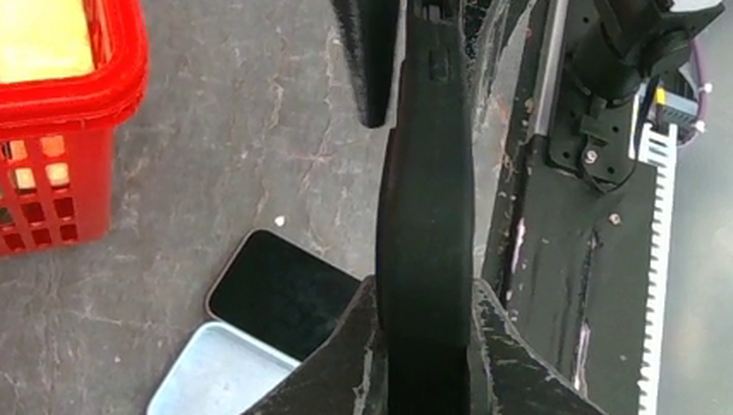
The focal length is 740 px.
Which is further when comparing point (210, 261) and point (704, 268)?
point (704, 268)

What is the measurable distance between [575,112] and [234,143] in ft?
0.904

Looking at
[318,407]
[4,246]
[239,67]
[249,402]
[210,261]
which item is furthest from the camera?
[239,67]

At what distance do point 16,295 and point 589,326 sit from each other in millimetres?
388

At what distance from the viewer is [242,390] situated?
18.79 inches

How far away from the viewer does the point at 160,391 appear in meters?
0.467

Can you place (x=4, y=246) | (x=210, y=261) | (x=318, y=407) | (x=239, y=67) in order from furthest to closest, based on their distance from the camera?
(x=239, y=67) → (x=210, y=261) → (x=4, y=246) → (x=318, y=407)

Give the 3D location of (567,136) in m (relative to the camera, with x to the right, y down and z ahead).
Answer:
(0.164, -0.058, 0.591)

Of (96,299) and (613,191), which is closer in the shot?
(96,299)

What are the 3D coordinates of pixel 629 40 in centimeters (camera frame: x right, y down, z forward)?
(18.8, -12.0, 51.4)

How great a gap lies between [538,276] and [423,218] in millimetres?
464

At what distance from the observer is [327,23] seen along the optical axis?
23.46 inches

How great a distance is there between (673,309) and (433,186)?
51.8 cm

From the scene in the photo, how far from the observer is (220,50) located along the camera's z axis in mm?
567

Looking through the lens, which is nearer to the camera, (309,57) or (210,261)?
(210,261)

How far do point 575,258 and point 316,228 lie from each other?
0.200 meters

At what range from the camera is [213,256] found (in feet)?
1.672

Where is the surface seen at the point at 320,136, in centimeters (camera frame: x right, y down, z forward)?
(-3.3, -5.3, 55.8)

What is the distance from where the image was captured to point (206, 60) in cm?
56.2

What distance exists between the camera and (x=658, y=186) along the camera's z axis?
0.602m

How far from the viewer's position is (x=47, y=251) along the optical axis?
490mm

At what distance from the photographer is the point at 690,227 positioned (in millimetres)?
595

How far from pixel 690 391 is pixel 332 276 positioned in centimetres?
28.5
